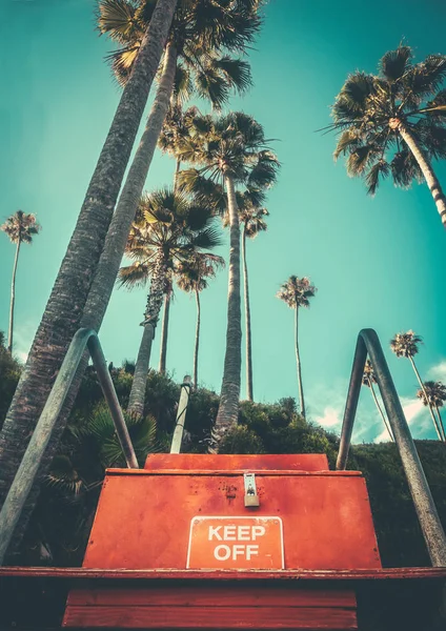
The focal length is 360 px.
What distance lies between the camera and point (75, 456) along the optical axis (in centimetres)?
638

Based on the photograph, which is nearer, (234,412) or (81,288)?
(81,288)

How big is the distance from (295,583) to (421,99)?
52.2 feet

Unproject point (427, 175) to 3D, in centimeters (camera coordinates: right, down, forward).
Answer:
(672, -462, 1198)

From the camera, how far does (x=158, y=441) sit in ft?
26.9

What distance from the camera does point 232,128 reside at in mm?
14766

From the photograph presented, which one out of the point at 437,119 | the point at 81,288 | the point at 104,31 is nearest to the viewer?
the point at 81,288

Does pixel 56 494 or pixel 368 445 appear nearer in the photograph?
pixel 56 494

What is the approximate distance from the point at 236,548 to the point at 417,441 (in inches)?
877

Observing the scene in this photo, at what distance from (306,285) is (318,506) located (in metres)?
34.1

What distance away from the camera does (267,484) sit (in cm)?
205

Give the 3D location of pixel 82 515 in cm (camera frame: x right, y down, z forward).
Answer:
(-235, 336, 611)

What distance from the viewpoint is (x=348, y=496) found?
1973 millimetres

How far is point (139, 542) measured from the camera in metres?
1.89

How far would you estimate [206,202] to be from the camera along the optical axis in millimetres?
15180

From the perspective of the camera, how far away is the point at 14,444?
333 cm

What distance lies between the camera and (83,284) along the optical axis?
4258 mm

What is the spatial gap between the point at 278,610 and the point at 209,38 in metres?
12.1

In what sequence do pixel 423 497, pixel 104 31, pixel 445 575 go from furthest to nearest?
1. pixel 104 31
2. pixel 423 497
3. pixel 445 575

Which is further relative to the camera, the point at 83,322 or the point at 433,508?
the point at 83,322

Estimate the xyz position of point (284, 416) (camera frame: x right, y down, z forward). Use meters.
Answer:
(2.29, 3.78, 13.56)

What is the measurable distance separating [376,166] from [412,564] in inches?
533

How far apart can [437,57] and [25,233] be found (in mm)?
34124
